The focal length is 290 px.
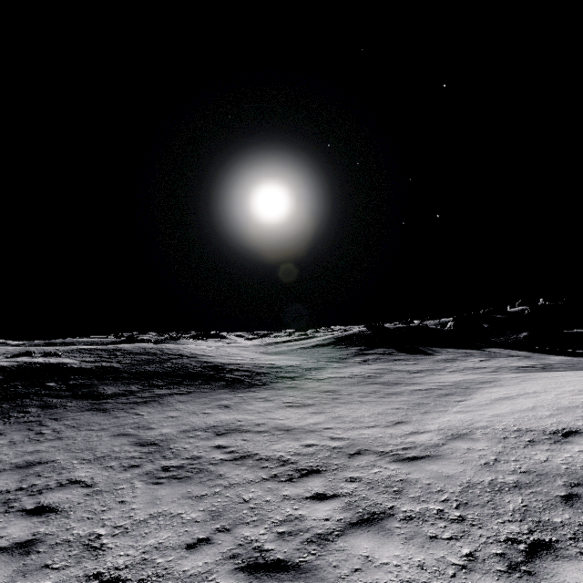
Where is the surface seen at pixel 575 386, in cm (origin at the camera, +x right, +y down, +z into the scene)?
(961, 322, 987)

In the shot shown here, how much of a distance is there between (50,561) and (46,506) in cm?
213

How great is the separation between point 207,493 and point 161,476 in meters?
1.67

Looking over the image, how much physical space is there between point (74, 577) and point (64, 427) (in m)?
9.00

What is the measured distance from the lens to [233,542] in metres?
4.66

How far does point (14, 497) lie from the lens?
652cm

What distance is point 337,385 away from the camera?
1580 centimetres

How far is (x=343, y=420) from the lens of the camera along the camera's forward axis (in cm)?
1026

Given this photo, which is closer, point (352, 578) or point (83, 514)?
point (352, 578)

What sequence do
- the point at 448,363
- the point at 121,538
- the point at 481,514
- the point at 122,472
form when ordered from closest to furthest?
1. the point at 481,514
2. the point at 121,538
3. the point at 122,472
4. the point at 448,363

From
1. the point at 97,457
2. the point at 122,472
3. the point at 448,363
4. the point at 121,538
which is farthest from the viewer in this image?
the point at 448,363

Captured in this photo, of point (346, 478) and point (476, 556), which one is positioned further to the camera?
point (346, 478)

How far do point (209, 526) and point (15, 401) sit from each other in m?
15.4

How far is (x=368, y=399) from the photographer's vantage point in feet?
42.1

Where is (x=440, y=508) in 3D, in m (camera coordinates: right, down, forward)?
(2.48, 3.62, 4.86)

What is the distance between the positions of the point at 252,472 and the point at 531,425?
7.07m

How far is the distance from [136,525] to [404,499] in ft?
16.0

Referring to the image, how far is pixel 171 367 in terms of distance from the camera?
21.0 meters

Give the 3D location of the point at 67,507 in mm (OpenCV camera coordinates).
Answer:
(-4636, 4485, 6043)

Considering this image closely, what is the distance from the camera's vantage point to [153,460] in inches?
317

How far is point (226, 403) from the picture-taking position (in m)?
13.5

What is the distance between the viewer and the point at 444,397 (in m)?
11.8

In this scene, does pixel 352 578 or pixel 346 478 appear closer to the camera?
pixel 352 578
